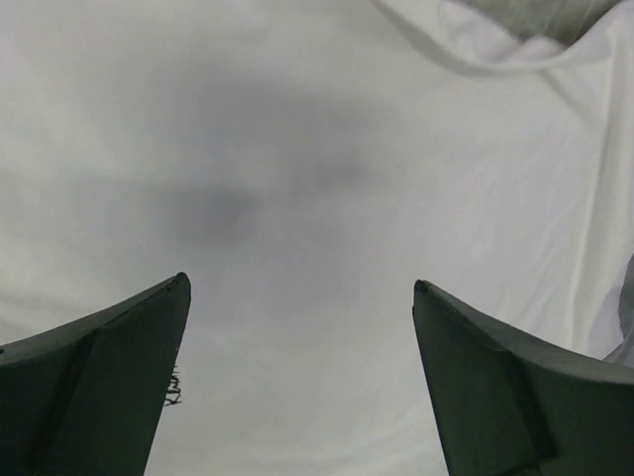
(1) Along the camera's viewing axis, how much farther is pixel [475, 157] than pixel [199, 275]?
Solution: About 6.4 centimeters.
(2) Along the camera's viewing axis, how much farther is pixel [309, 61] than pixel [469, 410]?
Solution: About 11.5 centimeters.
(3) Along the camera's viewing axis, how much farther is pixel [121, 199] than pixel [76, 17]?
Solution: About 3.1 centimeters.
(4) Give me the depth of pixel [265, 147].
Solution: About 21.4 centimeters.
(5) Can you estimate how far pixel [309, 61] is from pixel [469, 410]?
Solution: About 18.4 centimeters.
